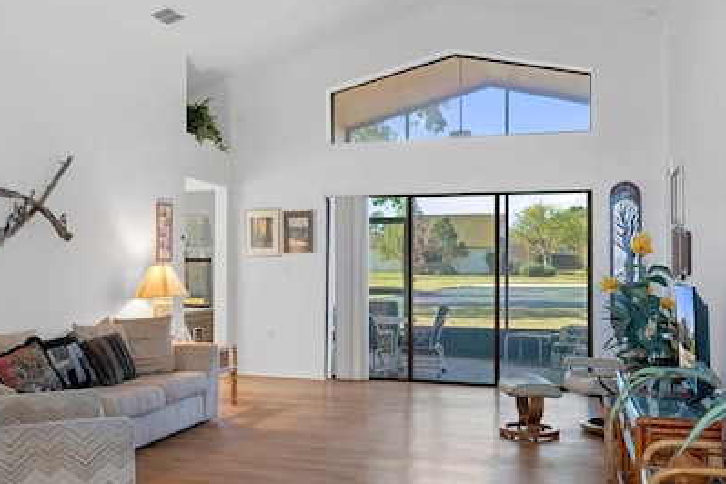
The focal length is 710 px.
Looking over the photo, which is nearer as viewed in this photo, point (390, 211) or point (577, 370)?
point (577, 370)

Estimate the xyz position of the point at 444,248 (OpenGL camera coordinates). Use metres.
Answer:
(0.90, -0.08, -7.90)

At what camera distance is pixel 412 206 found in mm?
8031

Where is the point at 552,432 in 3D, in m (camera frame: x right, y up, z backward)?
(1.45, -1.46, -5.45)

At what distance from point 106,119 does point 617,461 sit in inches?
191

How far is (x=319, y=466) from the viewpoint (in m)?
4.56

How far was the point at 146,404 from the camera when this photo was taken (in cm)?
480

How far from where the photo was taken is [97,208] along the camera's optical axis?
6013mm

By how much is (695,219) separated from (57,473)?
411cm

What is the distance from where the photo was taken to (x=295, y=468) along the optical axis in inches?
177

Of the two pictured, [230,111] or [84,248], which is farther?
[230,111]

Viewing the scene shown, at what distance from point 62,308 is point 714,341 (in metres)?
4.64

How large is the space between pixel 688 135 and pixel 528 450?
2477mm

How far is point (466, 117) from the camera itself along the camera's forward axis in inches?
309

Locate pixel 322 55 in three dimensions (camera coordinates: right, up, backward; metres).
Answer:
(-0.47, 2.13, -8.22)

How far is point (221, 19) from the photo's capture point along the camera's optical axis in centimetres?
670

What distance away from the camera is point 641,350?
14.8 ft

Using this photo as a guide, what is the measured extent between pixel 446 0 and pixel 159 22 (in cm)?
296

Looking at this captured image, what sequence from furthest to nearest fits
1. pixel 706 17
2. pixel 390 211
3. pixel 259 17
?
pixel 390 211
pixel 259 17
pixel 706 17

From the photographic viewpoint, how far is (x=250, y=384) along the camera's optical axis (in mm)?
7677

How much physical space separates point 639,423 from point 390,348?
5177 millimetres

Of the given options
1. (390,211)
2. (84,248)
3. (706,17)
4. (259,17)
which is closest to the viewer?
(706,17)
